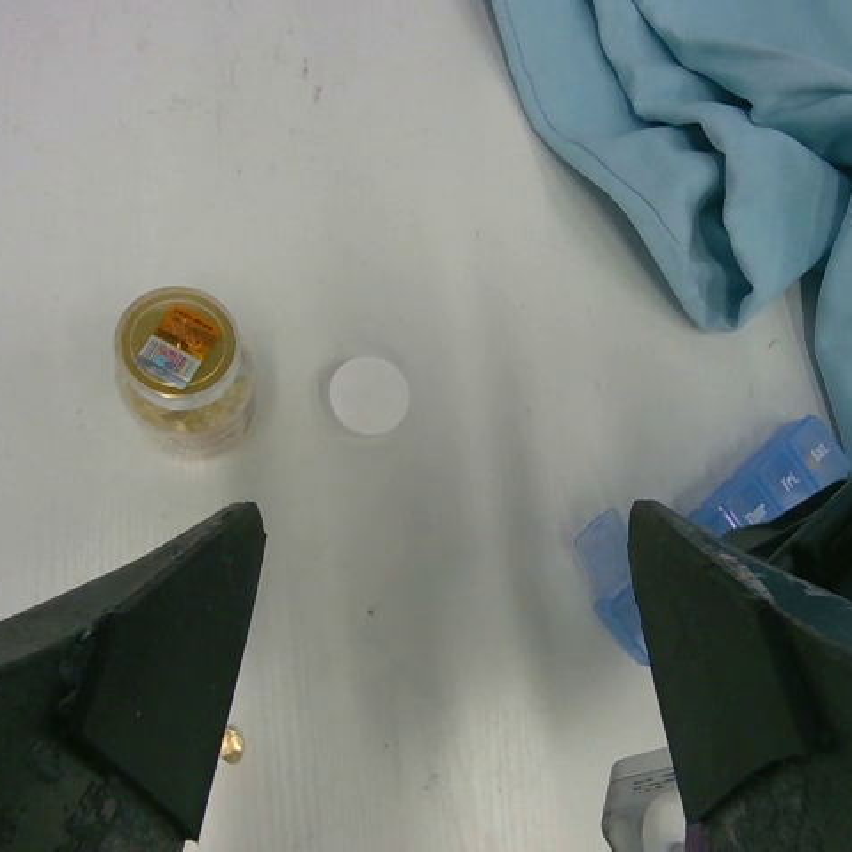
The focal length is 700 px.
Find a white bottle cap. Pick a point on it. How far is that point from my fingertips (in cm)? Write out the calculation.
Where the fingertips would meet: pixel (441, 514), depth ≈ 14.9 cm
White bottle cap: pixel (368, 393), depth ≈ 33.9 cm
Ahead = object depth − fingertip depth = 33.9 − 14.9 = 19.0 cm
Right of the fingertips ≈ -3.9 cm
Down from the fingertips ≈ -3.5 cm
Straight-line distance = √(ahead² + right² + down²) = √(19.0² + (-3.9)² + (-3.5)²) = 19.7 cm
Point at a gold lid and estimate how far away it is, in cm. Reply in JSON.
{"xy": [181, 364], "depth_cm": 22.6}
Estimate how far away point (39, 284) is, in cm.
30.9
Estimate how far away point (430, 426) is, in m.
0.344
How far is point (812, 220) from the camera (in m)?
0.399
